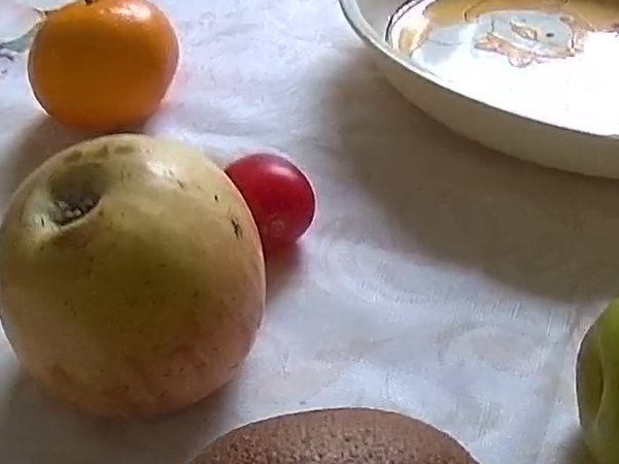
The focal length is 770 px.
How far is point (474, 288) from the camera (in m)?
0.226
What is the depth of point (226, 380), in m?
0.194
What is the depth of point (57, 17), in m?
0.257
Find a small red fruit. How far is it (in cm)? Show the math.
Location: (277, 192)
Edges: (256, 153), (297, 239)
Span in pixels = √((297 − 256)² + (239 − 153)²) = 95 px
True span ≈ 2.9 cm
Depth = focal length × true span / span in pixels = 770 × 2.9 / 95 = 23.5 cm
